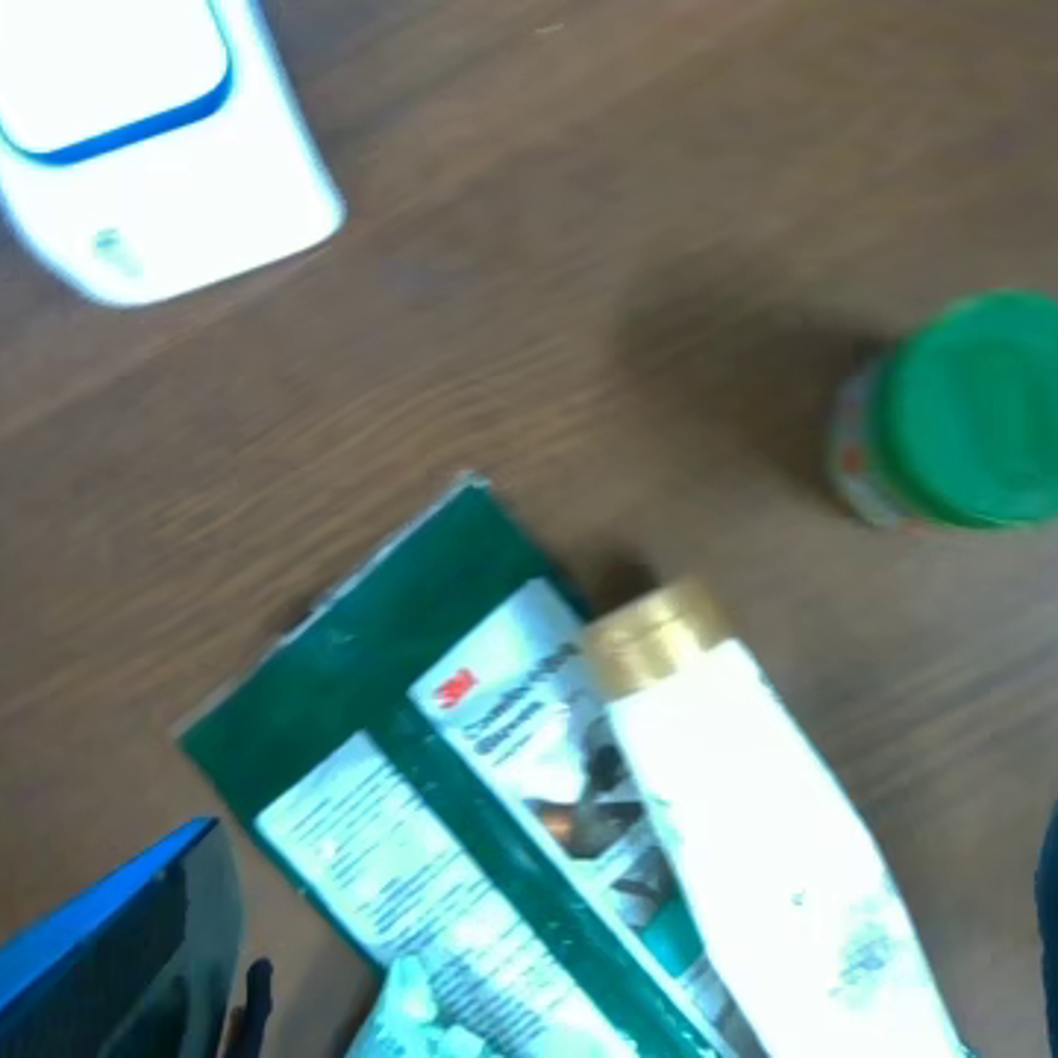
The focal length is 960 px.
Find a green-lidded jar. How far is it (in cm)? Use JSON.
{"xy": [977, 430], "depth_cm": 26.4}
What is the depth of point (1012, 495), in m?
0.264
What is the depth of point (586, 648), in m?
0.307
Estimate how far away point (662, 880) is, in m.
0.326
